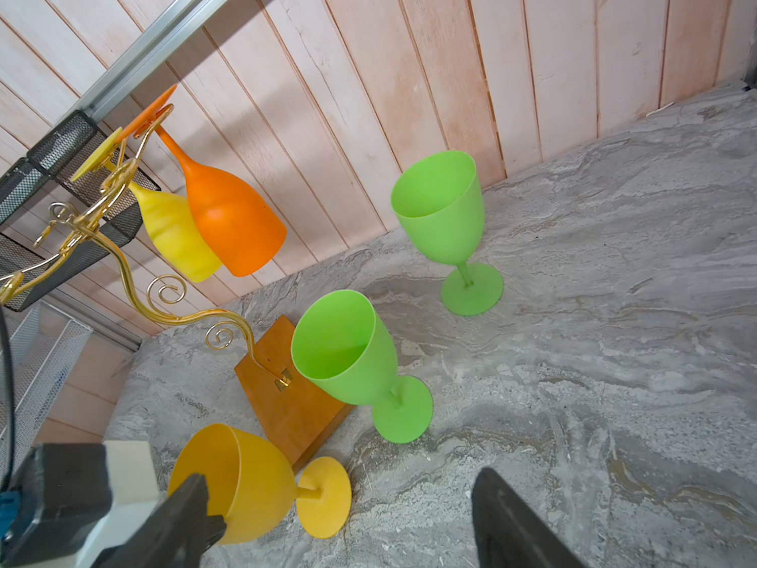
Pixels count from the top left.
Input: State whether the yellow disc seen at (322, 513) appears left or right of the gripper. Return JSON.
Output: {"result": "left"}
Input: 420 millimeters forward along the gripper axis — would that still leave it short of the yellow disc seen at (322, 513)? Return JSON.
Output: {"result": false}
Input: If I want the jaws centered on the yellow disc seen at (322, 513) vertically in the wrist view, how far up or down do I go in mm? Return JSON. Positive means up.
Output: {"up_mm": -285}
